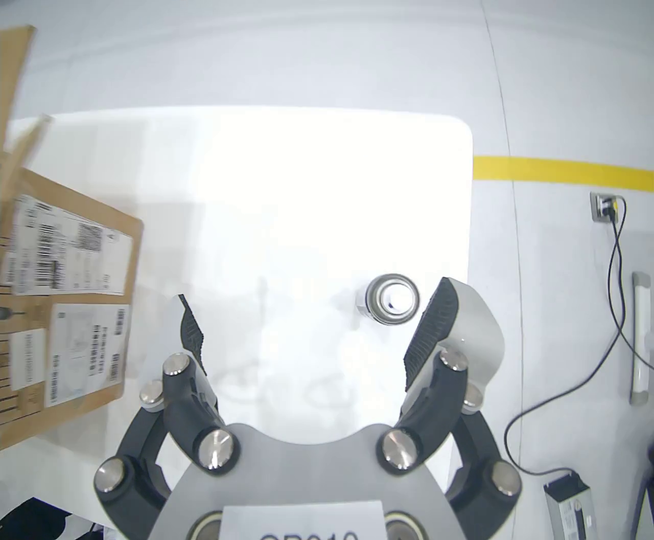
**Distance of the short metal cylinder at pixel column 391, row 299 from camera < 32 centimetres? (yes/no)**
Yes.

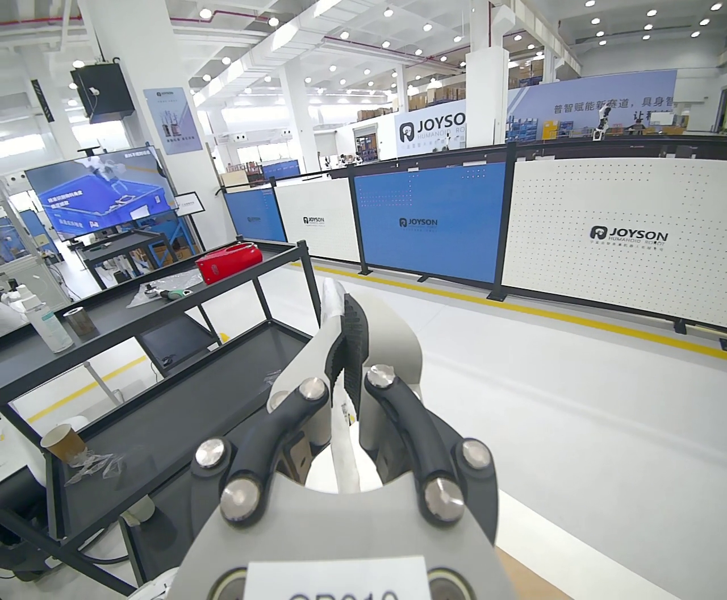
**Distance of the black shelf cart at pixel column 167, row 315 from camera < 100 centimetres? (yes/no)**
Yes.

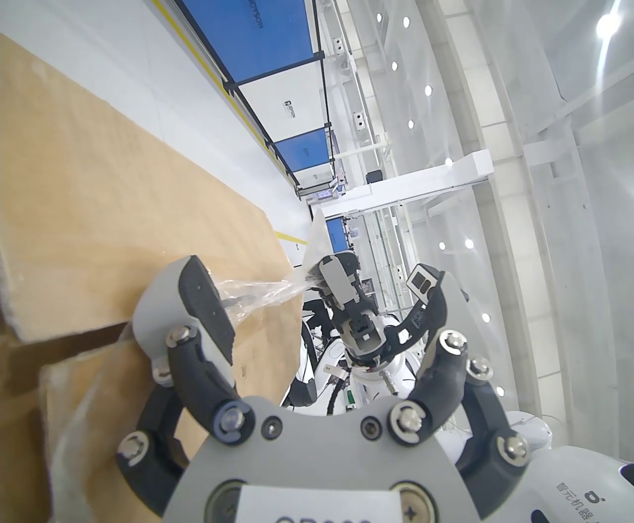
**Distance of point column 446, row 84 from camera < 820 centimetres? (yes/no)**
Yes.

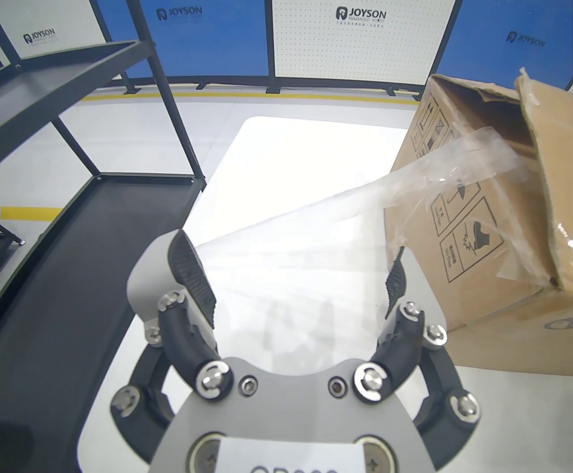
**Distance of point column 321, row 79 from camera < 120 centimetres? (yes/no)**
No.

